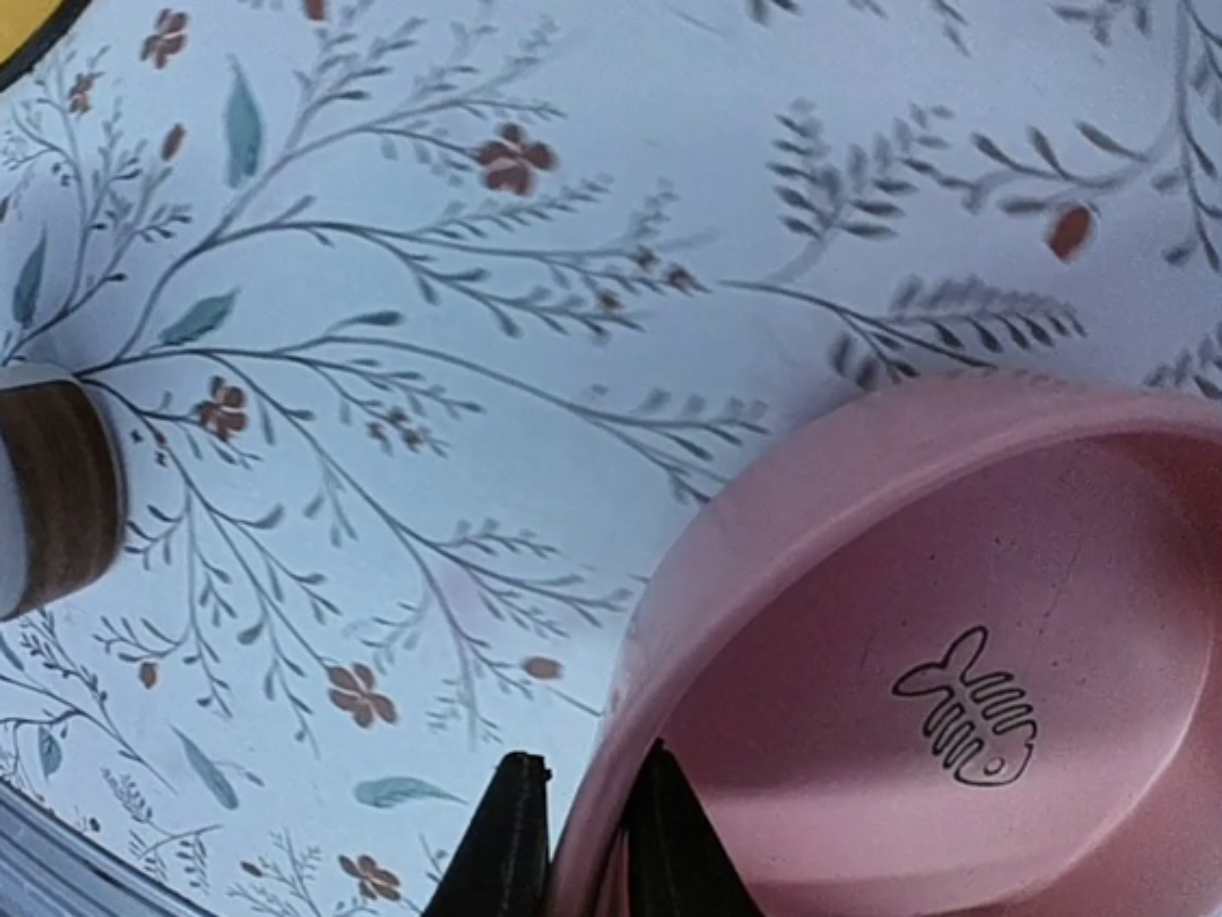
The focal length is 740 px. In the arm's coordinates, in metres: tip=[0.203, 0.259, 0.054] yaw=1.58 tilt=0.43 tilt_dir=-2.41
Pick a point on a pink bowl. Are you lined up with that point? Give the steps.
Pink bowl: pixel (965, 668)
Where the gripper would land: (646, 662)
Error right in the image ≈ 0.056 m
Error up in the image ≈ 0.005 m
Image right, in the arm's axes = (cos(yaw), sin(yaw)) = (cos(1.58), sin(1.58)) = (-0.009, 1.000)
Image up, in the arm's axes = (-sin(yaw), cos(yaw)) = (-1.000, -0.009)
Move = error right × image right + error up × image up = 0.056 × (-0.009, 1.000) + 0.005 × (-1.000, -0.009) = (-0.006, 0.056) m
New position = tip + move = (0.203, 0.259) + (-0.006, 0.056) = (0.197, 0.315) m
Length of the move = √((-0.006)² + 0.056²) = 0.056 m
Lined up (within 0.02 m)? 0.056 ≥ 0.02, so no
